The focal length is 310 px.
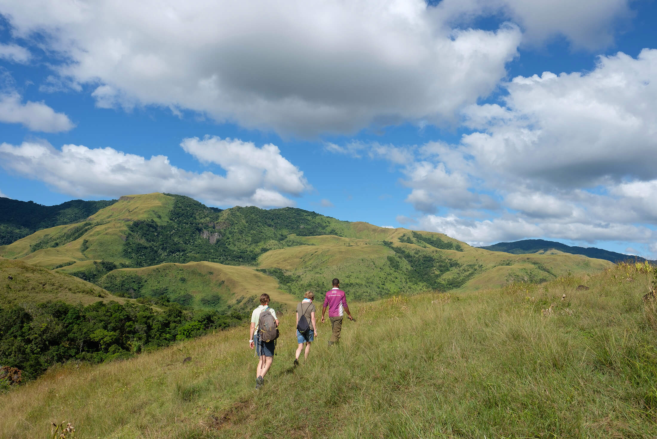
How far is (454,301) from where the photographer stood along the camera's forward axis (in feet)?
41.5

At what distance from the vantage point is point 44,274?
31438mm

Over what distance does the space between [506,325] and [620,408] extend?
2.89 m

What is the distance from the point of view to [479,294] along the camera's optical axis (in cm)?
1380

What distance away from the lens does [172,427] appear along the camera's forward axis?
196 inches

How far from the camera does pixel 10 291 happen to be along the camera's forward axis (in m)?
26.0

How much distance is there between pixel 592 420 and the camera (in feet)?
9.89

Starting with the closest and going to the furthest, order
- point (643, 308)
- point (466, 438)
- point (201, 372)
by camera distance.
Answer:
point (466, 438) < point (643, 308) < point (201, 372)

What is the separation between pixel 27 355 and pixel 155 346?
6.74m

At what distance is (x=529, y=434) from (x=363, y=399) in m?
2.34

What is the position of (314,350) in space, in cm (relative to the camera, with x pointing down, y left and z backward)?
(350, 39, -830)

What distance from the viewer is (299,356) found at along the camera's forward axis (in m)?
7.95

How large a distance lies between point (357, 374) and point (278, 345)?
228 inches

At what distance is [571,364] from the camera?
421cm

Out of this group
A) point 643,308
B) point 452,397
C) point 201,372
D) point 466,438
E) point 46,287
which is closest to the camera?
point 466,438

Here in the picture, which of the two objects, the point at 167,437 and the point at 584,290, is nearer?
the point at 167,437

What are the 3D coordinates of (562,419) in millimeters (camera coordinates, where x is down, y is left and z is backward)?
(1964, -2298, -3041)

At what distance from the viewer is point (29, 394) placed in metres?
9.84

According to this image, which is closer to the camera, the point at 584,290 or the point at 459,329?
the point at 459,329

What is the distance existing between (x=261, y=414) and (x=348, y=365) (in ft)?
6.02

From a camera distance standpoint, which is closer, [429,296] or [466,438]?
[466,438]

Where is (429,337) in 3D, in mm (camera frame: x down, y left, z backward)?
(2465, -2098, -6453)

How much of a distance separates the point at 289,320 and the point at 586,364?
1394cm
